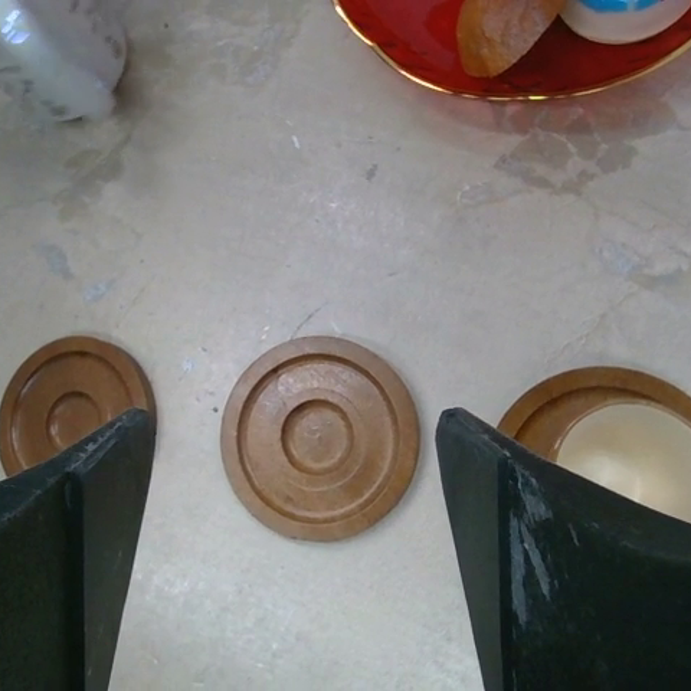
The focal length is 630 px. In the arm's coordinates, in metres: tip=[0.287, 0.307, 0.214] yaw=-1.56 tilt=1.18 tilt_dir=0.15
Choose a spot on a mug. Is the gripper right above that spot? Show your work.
Mug: at (45, 46)
Going straight down, the gripper lands at: (416, 473)
Gap right in the picture ≈ -0.175 m
Gap up in the picture ≈ 0.228 m
Picture right, in the arm's axes = (cos(yaw), sin(yaw)) = (cos(-1.56), sin(-1.56)) = (0.011, -1.000)
Picture up, in the arm's axes = (-sin(yaw), cos(yaw)) = (1.000, 0.011)
Move = gap right × picture right + gap up × picture up = -0.175 × (0.011, -1.000) + 0.228 × (1.000, 0.011) = (0.226, 0.178) m
New position = tip + move = (0.287, 0.307) + (0.226, 0.178) = (0.513, 0.485) m
Distance to move = √(0.226² + 0.178²) = 0.288 m
Lined up (within 0.02 m)? 0.288 ≥ 0.02, so no
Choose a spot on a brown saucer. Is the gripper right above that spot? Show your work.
Brown saucer: at (321, 428)
Going straight down, the gripper lands at: (416, 473)
Gap right in the picture ≈ -0.050 m
Gap up in the picture ≈ 0.026 m
Picture right, in the arm's axes = (cos(yaw), sin(yaw)) = (cos(-1.56), sin(-1.56)) = (0.011, -1.000)
Picture up, in the arm's axes = (-sin(yaw), cos(yaw)) = (1.000, 0.011)
Move = gap right × picture right + gap up × picture up = -0.050 × (0.011, -1.000) + 0.026 × (1.000, 0.011) = (0.025, 0.050) m
New position = tip + move = (0.287, 0.307) + (0.025, 0.050) = (0.312, 0.357) m
Distance to move = √(0.025² + 0.050²) = 0.056 m
Lined up (within 0.02 m)? 0.056 ≥ 0.02, so no
